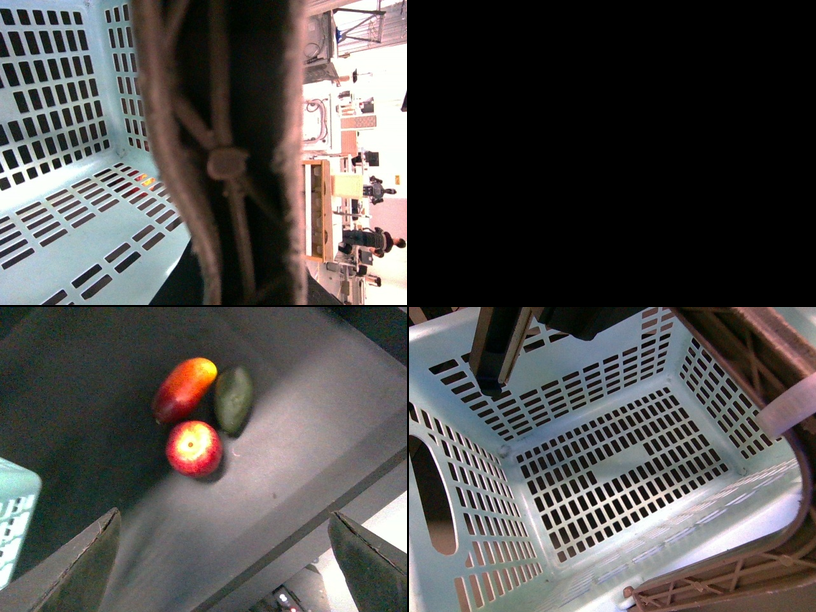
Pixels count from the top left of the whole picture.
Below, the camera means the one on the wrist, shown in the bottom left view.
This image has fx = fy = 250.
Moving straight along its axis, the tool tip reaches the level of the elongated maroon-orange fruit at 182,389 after 300 mm.
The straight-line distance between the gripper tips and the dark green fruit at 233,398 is 281 mm.
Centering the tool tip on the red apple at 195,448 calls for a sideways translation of 20 mm left.
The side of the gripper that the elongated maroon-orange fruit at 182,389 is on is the left.
